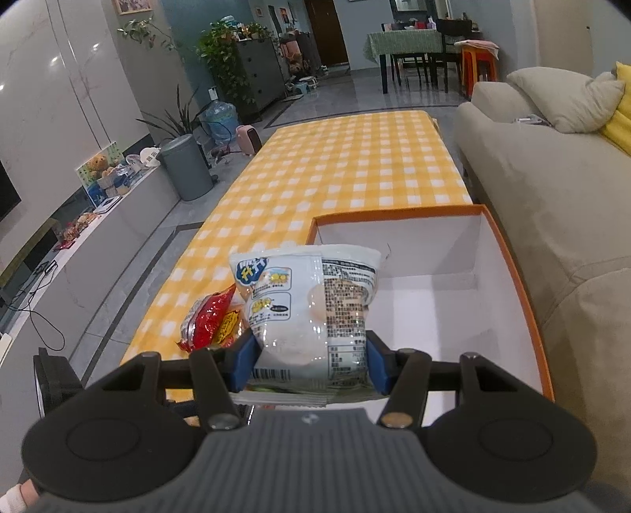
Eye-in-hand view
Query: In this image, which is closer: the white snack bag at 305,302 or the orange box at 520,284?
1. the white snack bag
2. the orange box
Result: 1. the white snack bag
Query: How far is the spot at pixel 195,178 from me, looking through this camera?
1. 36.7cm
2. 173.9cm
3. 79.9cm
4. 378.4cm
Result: 2. 173.9cm
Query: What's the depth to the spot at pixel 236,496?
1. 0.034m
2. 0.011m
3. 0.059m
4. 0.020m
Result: 1. 0.034m
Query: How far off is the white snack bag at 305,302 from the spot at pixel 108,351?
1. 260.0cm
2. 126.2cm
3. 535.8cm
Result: 2. 126.2cm
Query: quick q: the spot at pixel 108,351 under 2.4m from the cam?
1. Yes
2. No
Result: 1. Yes
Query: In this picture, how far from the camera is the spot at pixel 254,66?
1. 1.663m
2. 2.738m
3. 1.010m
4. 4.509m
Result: 2. 2.738m
